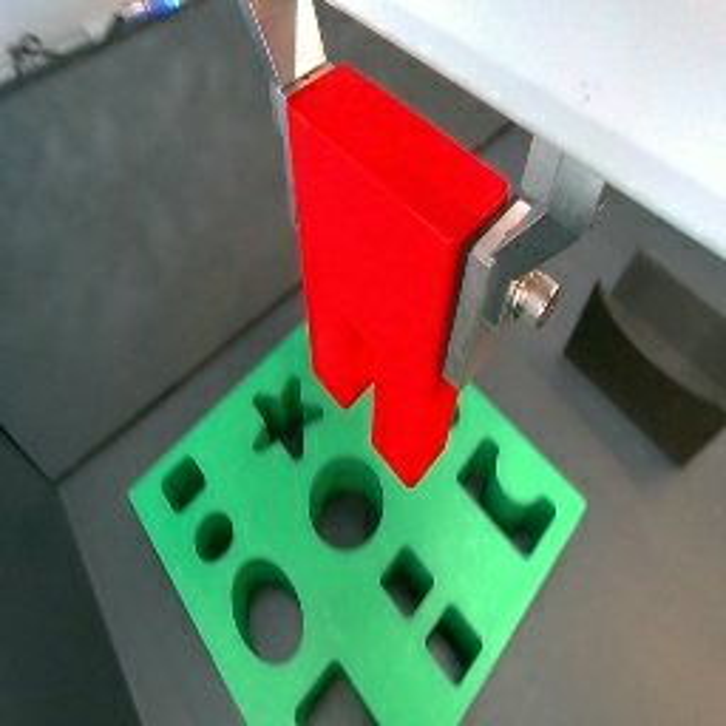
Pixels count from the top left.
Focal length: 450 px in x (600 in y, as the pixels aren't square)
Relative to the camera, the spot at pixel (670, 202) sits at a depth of six centimetres.
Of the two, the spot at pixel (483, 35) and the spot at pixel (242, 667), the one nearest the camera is the spot at pixel (483, 35).
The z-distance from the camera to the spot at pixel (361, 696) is twenty-six centimetres.
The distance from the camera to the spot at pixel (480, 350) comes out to thirteen centimetres.
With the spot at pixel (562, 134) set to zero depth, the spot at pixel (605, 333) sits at thirty centimetres.
